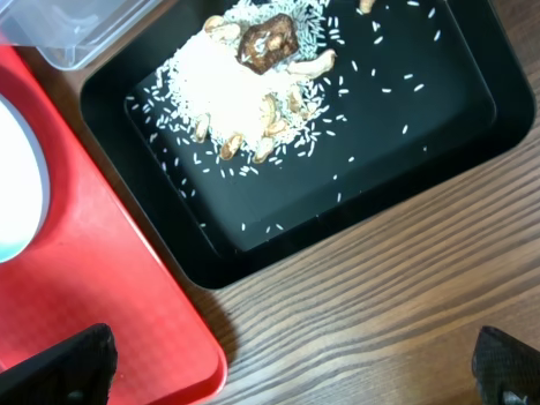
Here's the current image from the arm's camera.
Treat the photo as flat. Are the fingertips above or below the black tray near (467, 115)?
Below.
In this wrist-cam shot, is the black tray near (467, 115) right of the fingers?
Yes.
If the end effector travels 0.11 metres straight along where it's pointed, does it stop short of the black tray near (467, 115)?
Yes.
